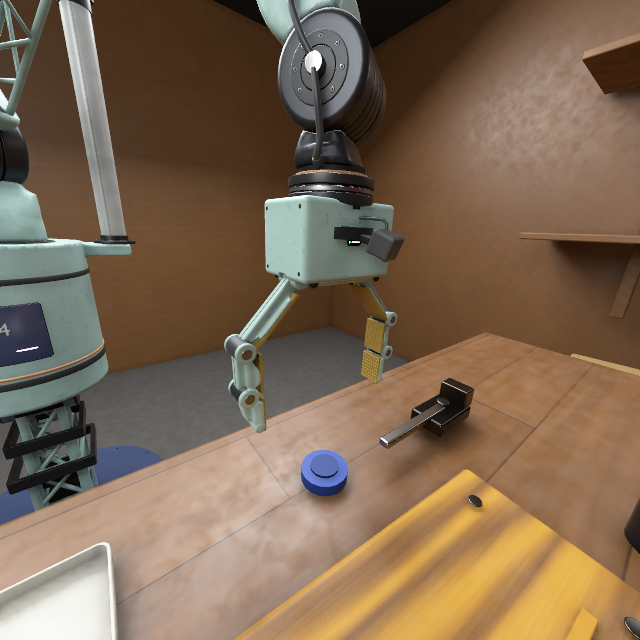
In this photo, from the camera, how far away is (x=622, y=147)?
1.309m

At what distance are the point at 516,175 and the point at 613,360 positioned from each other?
1120 mm

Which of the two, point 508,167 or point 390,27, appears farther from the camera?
point 390,27

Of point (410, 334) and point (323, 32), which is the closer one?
point (323, 32)

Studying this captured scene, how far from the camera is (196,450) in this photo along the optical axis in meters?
0.441

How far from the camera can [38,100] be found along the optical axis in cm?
151.6

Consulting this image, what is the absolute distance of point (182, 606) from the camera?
0.260 meters

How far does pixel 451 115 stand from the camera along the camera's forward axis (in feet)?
6.153

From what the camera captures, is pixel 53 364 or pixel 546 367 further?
pixel 546 367

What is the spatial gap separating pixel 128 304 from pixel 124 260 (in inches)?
12.08

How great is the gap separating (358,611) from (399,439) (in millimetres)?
211

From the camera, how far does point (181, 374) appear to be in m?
2.087

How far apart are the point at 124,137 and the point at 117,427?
1.733 meters

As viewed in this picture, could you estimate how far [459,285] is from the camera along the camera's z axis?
200.7cm

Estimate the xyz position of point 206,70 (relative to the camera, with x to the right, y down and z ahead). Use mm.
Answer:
(-770, -1693, 1926)

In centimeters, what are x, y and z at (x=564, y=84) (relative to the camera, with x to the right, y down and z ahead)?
(123.1, -118.6, 142.9)

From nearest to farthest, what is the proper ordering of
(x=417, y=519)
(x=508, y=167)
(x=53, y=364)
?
(x=417, y=519) < (x=53, y=364) < (x=508, y=167)

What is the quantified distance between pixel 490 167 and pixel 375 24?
1.349 metres

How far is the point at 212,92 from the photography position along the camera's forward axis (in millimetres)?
1980

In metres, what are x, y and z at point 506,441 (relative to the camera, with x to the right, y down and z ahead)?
(0.321, 0.209, 0.488)

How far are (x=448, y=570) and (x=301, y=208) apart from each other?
374 millimetres

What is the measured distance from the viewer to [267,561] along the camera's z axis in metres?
0.298

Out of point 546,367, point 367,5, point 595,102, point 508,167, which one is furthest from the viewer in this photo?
point 367,5
